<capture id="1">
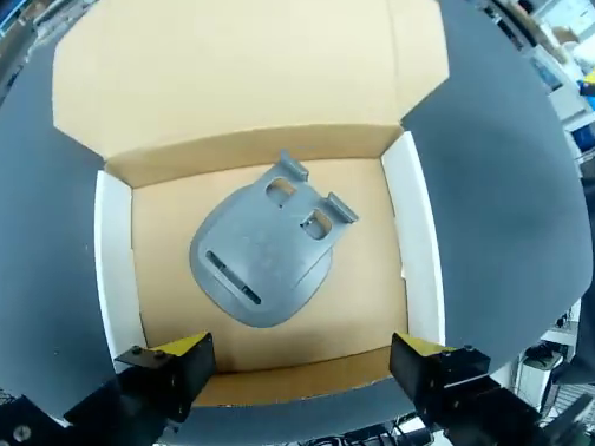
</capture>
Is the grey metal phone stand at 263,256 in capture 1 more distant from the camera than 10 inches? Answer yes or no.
No.
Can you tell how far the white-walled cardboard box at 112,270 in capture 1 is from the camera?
The white-walled cardboard box at 112,270 in capture 1 sits about 4.9 inches away.
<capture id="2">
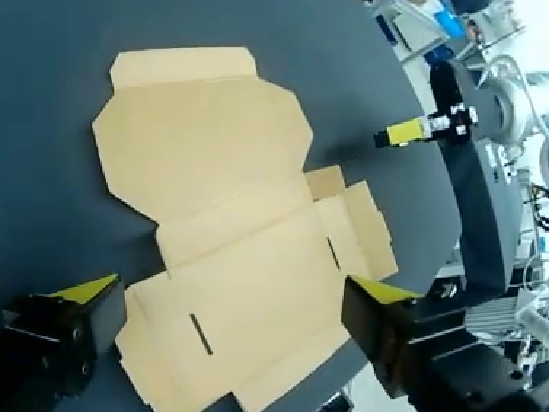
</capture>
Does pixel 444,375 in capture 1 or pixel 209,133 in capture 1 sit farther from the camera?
Pixel 209,133 in capture 1 is the farther one.
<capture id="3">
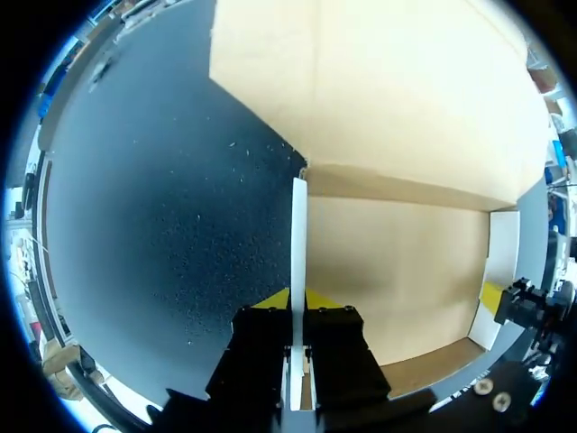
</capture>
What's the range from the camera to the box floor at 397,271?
About 4.5 inches from the camera.
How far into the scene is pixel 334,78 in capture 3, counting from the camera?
4.5 inches or so.
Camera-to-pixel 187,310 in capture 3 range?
It's roughly 4.5 inches from the lens.
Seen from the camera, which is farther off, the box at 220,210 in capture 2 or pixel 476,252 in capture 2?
Pixel 476,252 in capture 2, by depth.
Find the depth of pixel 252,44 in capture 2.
About 15.2 inches.
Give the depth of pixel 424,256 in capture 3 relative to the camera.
4.5 inches.
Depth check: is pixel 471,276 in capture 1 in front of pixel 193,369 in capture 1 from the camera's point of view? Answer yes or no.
No.
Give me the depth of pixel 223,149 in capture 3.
That's 4.5 inches.
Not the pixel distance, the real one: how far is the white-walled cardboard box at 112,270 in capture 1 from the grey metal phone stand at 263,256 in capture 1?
Looks like 4.0 inches.
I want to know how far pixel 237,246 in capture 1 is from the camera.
Pixel 237,246 in capture 1 sits about 6.0 inches away.
